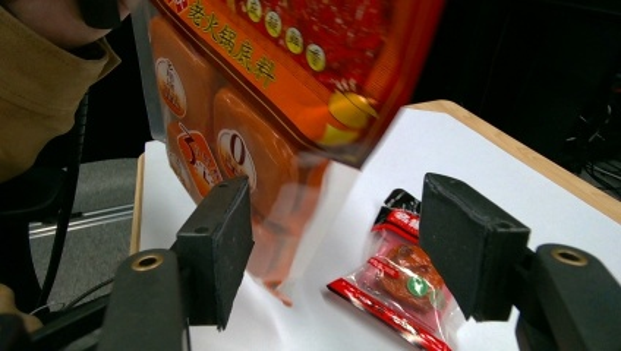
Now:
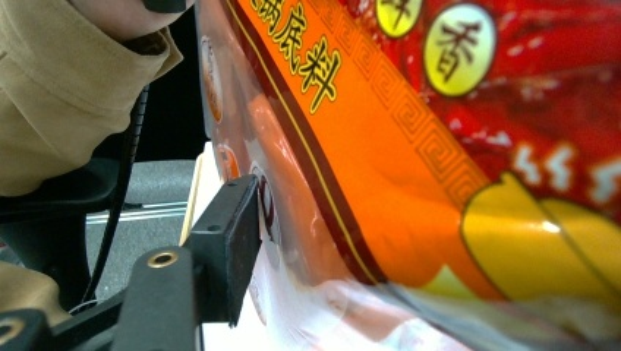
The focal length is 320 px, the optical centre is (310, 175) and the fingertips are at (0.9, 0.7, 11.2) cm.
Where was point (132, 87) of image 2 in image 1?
[79, 87]
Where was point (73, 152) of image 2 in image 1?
[21, 155]
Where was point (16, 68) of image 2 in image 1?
out of view
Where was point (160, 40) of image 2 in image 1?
[99, 47]
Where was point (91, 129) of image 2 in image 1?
[39, 130]
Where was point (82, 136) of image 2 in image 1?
[30, 138]
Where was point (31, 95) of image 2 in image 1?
out of view
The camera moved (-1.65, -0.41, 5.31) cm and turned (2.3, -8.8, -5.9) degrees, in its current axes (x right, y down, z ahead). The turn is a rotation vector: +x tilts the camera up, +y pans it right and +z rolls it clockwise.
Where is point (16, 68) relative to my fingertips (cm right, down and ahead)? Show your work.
Same point in image 1: out of view, so can't triangulate
Depth by eye ≈ 21.1 cm
Right of the camera ≈ -19.5 cm
Down from the camera ≈ -7.2 cm
From the fingertips = (right, down, depth) - fingertips = (-19.5, -7.2, 21.1) - (0.9, 0.7, 11.2) = (-20.4, -7.9, 9.9) cm
If I closed now, would that point be between the fingertips? no
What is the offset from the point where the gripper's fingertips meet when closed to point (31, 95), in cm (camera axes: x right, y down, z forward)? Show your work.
Same point in image 1: out of view, so can't triangulate
Depth by eye ≈ 21.7 cm
Right of the camera ≈ -19.1 cm
Down from the camera ≈ -5.5 cm
From the fingertips = (right, down, depth) - fingertips = (-19.1, -5.5, 21.7) - (0.9, 0.7, 11.2) = (-20.0, -6.2, 10.5) cm
If I closed now, would that point be between the fingertips? no
